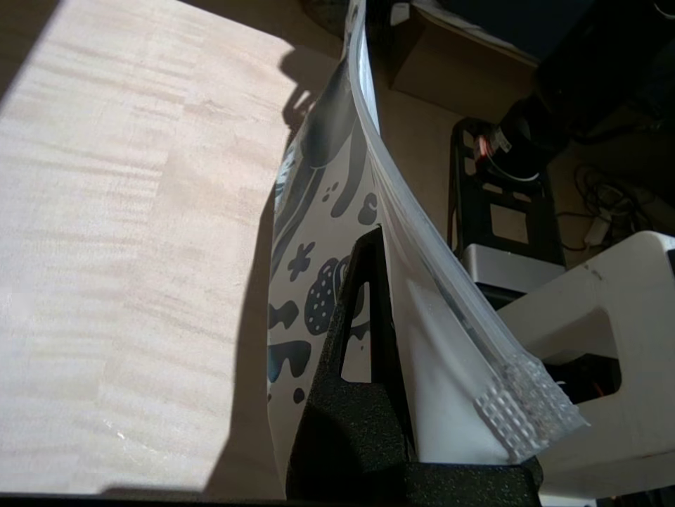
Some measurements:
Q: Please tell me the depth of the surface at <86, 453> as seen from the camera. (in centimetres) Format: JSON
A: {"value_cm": 18.4}
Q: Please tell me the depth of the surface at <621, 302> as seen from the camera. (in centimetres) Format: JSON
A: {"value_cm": 31.1}
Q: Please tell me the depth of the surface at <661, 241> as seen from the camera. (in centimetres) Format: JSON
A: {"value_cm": 29.1}
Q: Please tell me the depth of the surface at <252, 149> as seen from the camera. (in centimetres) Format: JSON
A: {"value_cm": 28.5}
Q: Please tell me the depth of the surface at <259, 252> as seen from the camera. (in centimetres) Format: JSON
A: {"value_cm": 25.3}
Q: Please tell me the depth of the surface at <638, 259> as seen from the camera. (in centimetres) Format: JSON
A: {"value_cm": 30.4}
